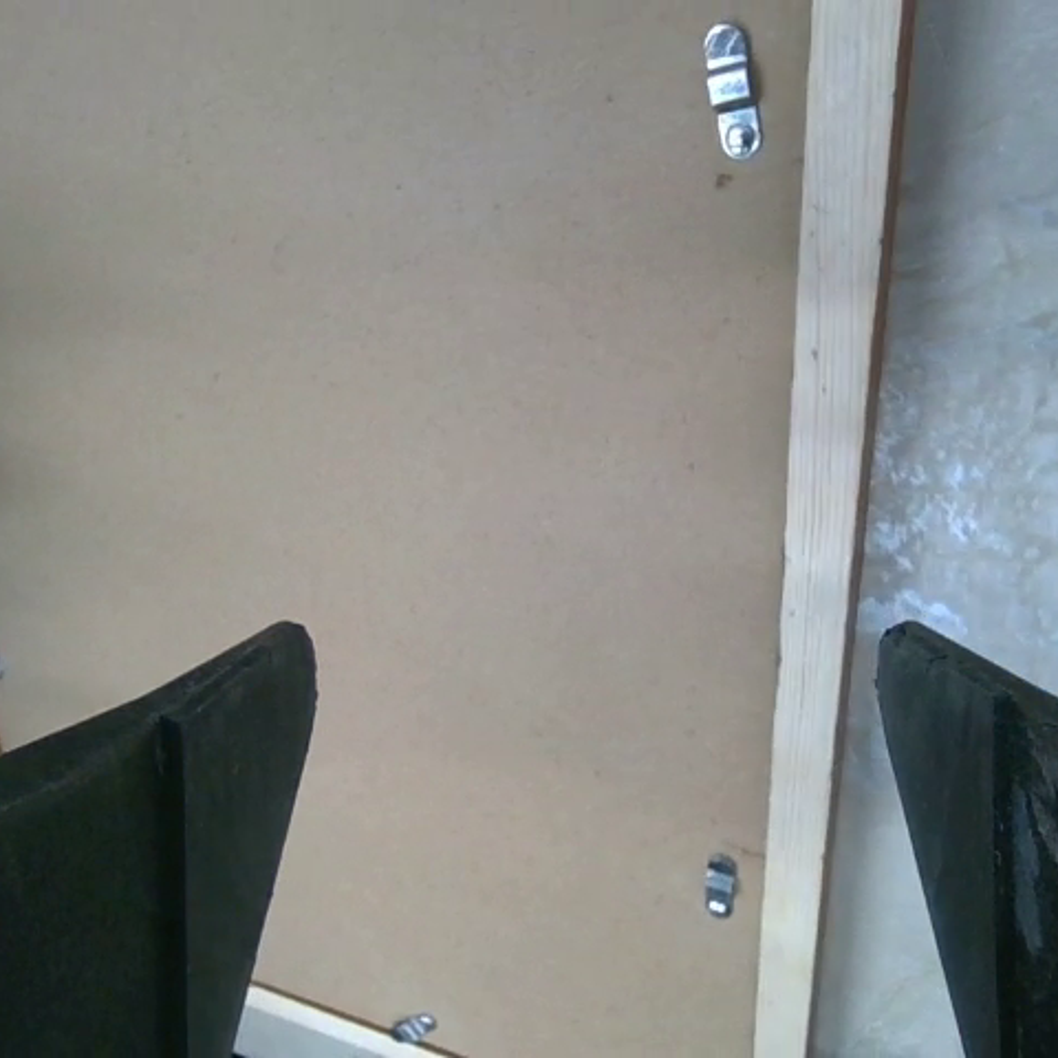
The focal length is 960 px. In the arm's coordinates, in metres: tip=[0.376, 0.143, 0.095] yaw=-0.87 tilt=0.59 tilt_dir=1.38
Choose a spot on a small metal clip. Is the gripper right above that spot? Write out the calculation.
Small metal clip: pixel (728, 45)
Where the gripper would land: (744, 464)
Gap right in the image ≈ -0.007 m
Gap up in the image ≈ 0.086 m
Image right, in the arm's axes = (cos(yaw), sin(yaw)) = (cos(-0.87), sin(-0.87)) = (0.645, -0.764)
Image up, in the arm's axes = (-sin(yaw), cos(yaw)) = (0.764, 0.645)
Move = gap right × image right + gap up × image up = -0.007 × (0.645, -0.764) + 0.086 × (0.764, 0.645) = (0.061, 0.061) m
New position = tip + move = (0.376, 0.143) + (0.061, 0.061) = (0.437, 0.204) m
Distance to move = √(0.061² + 0.061²) = 0.086 m
Lined up (within 0.02 m)? 0.086 ≥ 0.02, so no
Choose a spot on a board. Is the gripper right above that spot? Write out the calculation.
Board: pixel (311, 281)
Where the gripper would land: (744, 464)
Gap right in the image ≈ -0.114 m
Gap up in the image ≈ 0.034 m
Image right, in the arm's axes = (cos(yaw), sin(yaw)) = (cos(-0.87), sin(-0.87)) = (0.645, -0.764)
Image up, in the arm's axes = (-sin(yaw), cos(yaw)) = (0.764, 0.645)
Move = gap right × image right + gap up × image up = -0.114 × (0.645, -0.764) + 0.034 × (0.764, 0.645) = (-0.048, 0.109) m
New position = tip + move = (0.376, 0.143) + (-0.048, 0.109) = (0.328, 0.252) m
Distance to move = √((-0.048)² + 0.109²) = 0.119 m
Lined up (within 0.02 m)? 0.119 ≥ 0.02, so no
